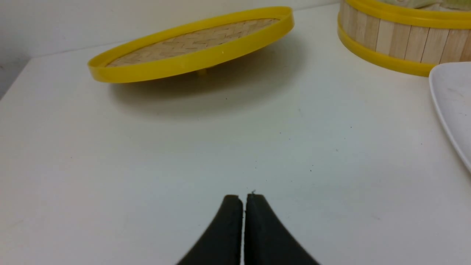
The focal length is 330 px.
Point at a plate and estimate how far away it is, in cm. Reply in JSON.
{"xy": [164, 60], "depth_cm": 30.5}
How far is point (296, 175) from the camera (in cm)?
29.4
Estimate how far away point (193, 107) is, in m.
0.390
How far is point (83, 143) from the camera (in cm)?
36.7
